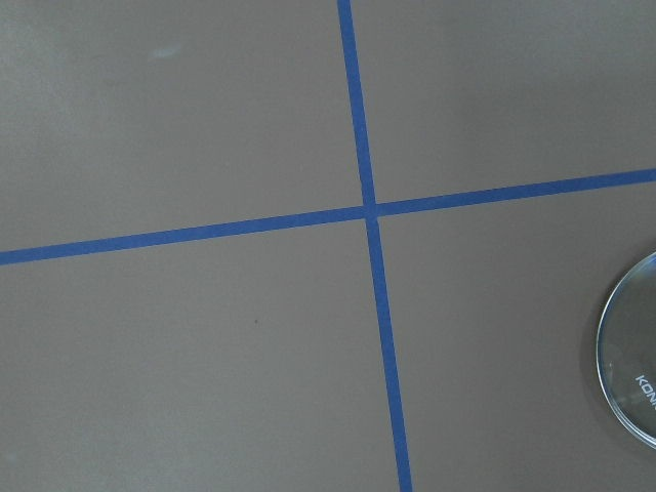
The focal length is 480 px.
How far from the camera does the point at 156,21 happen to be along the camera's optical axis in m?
0.372

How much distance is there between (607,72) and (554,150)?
0.074m

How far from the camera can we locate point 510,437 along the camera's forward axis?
0.379m

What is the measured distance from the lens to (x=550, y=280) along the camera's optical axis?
0.377 metres

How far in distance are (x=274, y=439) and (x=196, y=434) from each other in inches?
2.45

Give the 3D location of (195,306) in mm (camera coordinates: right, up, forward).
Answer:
(-105, -47, 377)

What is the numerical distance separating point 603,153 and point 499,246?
110 millimetres

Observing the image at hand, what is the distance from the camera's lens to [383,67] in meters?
0.373

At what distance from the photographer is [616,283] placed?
37.5 centimetres

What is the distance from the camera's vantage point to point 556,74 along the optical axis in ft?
1.224

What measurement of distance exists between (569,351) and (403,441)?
0.493 feet

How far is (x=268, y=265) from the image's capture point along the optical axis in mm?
376

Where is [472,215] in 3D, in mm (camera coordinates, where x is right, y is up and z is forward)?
(114, 25, 376)

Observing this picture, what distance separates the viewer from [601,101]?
37.3cm

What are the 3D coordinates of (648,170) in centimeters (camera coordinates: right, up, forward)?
(25.3, 6.1, 37.4)

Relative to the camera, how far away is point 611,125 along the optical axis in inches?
14.72

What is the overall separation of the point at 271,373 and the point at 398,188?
178mm

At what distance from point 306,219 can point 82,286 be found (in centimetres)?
18.5
